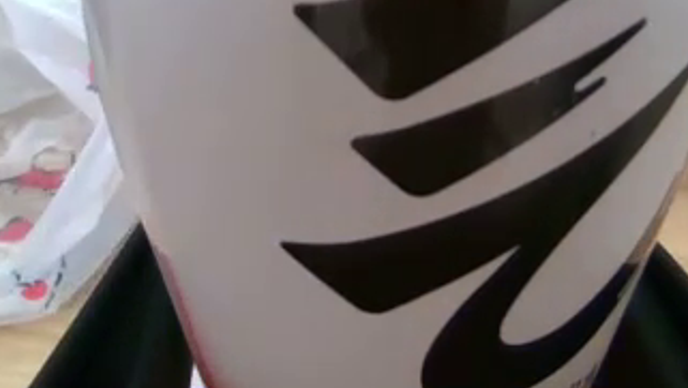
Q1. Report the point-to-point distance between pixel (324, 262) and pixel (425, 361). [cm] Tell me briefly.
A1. Around 1.6 cm, point to point.

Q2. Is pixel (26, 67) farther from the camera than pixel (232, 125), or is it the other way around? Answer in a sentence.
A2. Pixel (26, 67) is further.

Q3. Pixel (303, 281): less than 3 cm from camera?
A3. Nope

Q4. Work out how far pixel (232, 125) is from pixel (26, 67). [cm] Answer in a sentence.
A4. They're about 59.5 cm apart.

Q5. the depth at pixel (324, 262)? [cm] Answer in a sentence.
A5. The depth is 6.7 cm.

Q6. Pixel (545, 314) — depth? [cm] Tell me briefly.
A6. About 7.4 cm.

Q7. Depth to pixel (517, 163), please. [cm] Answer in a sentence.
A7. The camera is 6.3 cm from pixel (517, 163).

